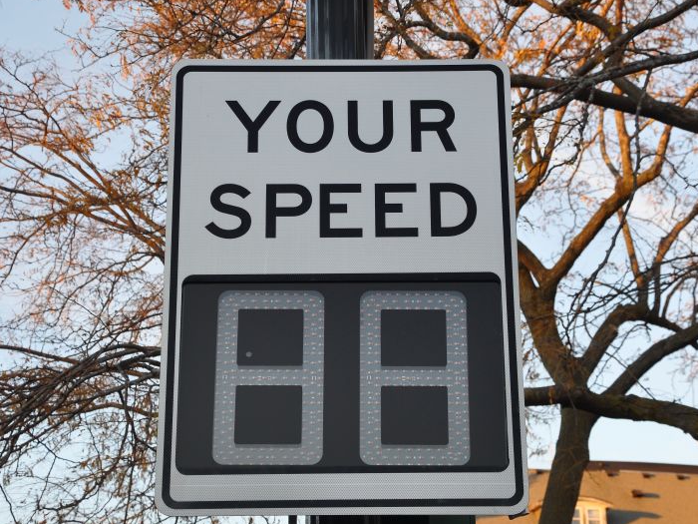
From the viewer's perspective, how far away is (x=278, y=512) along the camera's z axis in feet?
6.62

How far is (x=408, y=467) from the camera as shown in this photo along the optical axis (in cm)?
204

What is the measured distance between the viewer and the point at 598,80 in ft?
27.6

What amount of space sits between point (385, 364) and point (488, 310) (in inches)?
10.0

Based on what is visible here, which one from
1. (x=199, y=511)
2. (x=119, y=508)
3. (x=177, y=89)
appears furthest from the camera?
(x=119, y=508)

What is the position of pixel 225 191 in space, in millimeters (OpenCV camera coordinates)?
(-278, -159, 2299)

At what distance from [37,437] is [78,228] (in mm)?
2843

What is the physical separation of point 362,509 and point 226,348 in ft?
1.43

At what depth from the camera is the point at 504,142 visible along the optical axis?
93.1 inches

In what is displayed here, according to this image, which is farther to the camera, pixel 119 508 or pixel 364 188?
pixel 119 508

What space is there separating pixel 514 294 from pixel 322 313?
1.35ft

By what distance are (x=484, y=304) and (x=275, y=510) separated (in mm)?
615

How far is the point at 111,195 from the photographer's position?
10.6 metres

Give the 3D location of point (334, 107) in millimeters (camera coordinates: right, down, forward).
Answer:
(-34, -365, 2412)

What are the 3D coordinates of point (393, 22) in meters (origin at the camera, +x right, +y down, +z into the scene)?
(0.39, -2.13, 9.07)

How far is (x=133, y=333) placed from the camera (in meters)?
10.8

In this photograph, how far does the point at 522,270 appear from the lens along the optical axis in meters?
15.3

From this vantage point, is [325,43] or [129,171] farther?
[129,171]

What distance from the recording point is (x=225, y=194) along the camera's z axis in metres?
2.30

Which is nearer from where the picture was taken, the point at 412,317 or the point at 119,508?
the point at 412,317

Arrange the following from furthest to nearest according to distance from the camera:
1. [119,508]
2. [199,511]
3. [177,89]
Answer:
[119,508] → [177,89] → [199,511]

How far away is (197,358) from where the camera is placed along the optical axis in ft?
6.97

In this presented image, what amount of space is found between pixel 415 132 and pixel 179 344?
2.42 feet
